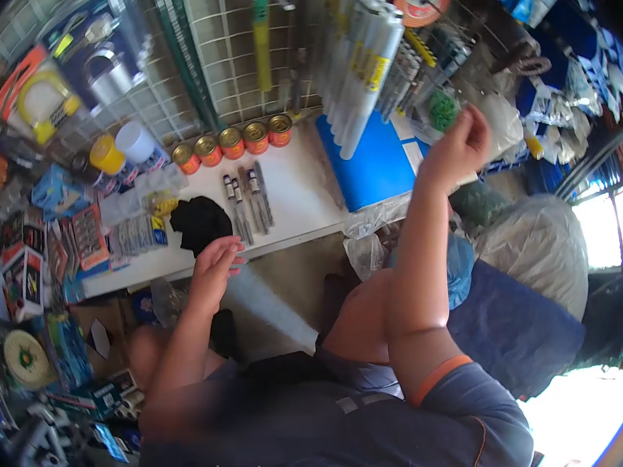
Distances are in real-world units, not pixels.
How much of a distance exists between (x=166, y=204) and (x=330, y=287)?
626 mm

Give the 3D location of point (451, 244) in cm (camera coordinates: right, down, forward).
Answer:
(44.4, 3.6, 66.6)

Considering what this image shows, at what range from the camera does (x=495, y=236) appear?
26.63 inches

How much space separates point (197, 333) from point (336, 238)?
68.1 centimetres

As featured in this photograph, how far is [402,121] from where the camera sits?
517mm

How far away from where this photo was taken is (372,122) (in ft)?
1.63

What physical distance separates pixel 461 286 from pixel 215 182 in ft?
2.38

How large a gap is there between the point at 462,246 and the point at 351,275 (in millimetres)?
431

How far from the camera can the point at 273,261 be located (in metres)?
0.86

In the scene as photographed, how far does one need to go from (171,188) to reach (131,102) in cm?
21.5

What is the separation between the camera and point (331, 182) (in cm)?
52.2

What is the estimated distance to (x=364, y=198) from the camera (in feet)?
1.61

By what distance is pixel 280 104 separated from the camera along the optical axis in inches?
20.71

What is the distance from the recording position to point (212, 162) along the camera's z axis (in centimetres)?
50.4

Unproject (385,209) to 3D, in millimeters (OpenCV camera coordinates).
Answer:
(170, -54, 530)

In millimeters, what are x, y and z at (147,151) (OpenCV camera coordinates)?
(-310, -156, 357)

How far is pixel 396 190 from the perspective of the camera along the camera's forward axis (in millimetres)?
504
